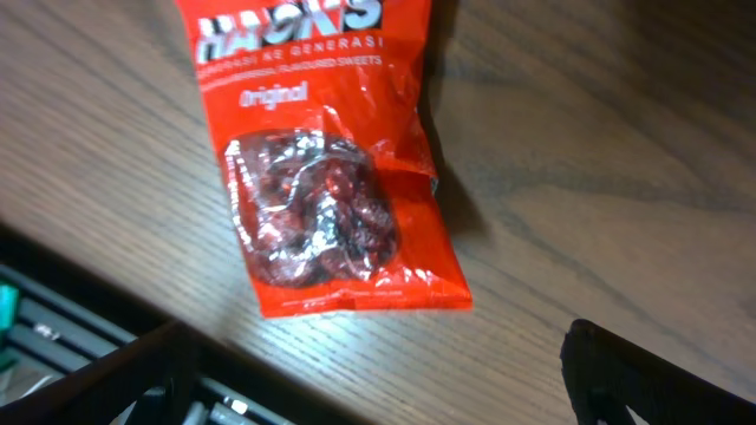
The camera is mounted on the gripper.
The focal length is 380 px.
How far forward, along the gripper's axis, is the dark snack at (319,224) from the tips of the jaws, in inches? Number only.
2.9

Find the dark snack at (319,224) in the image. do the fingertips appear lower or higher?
lower

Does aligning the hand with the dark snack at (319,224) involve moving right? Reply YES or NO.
NO

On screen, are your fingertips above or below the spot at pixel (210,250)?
below

